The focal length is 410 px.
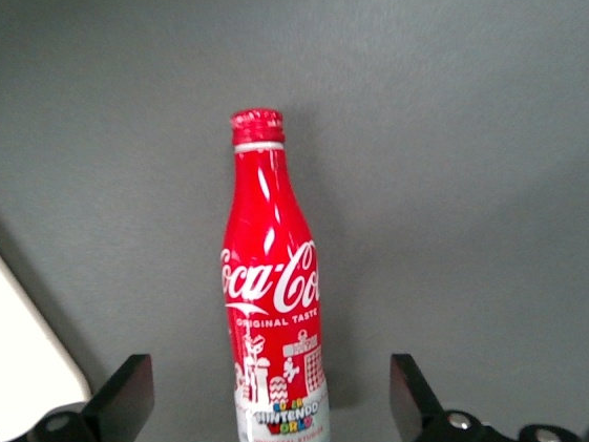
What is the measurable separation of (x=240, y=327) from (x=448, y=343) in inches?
5.16

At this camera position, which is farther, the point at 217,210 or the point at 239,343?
the point at 217,210

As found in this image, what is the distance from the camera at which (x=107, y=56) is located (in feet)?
0.800

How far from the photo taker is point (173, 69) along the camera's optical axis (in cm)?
24.3

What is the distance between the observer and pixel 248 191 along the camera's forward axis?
0.674 ft

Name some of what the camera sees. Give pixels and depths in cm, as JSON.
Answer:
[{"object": "bottle", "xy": [269, 286], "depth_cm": 19.8}]

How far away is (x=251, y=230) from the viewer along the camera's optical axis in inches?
7.89

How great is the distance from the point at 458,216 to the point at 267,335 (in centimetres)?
13.3

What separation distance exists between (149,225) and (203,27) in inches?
4.86

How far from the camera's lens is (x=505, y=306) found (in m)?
0.245

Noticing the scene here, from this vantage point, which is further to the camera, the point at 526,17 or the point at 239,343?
the point at 526,17

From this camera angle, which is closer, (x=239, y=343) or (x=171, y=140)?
(x=239, y=343)

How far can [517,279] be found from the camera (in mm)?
244

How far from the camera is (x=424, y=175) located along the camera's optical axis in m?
0.242

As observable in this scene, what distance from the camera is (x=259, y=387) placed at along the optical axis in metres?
0.204

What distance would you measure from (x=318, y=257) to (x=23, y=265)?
7.35 inches

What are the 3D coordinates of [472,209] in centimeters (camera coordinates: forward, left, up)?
(24.2, -10.7, 0.7)

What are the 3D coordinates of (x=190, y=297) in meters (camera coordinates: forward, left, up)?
(0.251, 0.065, -0.048)
